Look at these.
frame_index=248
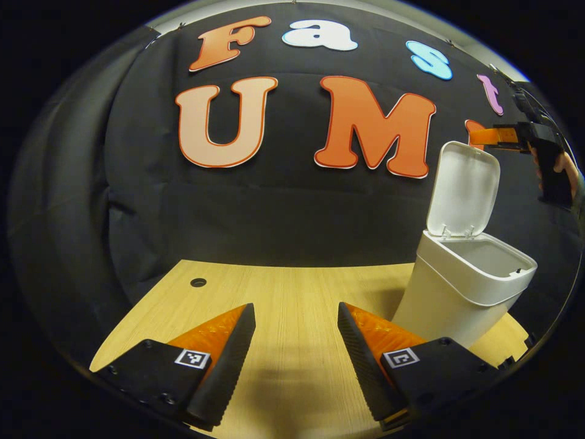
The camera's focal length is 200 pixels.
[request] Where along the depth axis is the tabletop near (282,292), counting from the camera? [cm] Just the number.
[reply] 54.5
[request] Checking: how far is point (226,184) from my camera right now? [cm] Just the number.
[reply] 50.8
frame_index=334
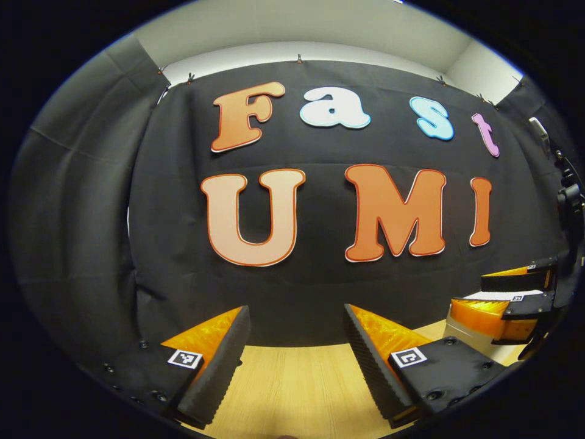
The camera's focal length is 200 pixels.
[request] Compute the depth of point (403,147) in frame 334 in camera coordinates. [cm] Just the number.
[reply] 52.7
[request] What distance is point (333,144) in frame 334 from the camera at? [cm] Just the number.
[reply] 53.1
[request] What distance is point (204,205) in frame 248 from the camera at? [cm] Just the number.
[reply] 53.4
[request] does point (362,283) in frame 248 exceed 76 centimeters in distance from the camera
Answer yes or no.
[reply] No.
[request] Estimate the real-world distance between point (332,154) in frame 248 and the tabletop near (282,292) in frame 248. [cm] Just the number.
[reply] 46.6
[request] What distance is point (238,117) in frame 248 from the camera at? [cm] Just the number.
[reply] 43.0
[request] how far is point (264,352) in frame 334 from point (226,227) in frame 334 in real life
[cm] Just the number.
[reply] 51.1
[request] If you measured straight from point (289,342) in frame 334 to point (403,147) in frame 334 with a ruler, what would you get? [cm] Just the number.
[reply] 81.1
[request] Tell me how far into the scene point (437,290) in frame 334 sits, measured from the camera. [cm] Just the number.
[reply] 49.8
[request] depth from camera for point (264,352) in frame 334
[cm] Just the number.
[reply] 53.2
